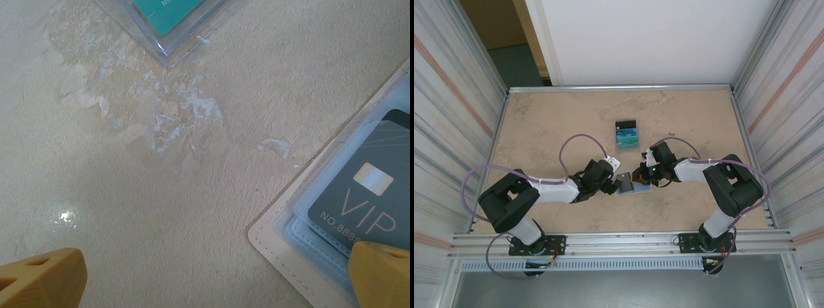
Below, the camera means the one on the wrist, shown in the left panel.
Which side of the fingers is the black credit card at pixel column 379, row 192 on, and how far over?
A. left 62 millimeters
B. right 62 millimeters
B.
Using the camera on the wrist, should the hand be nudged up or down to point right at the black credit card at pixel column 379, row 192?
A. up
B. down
A.
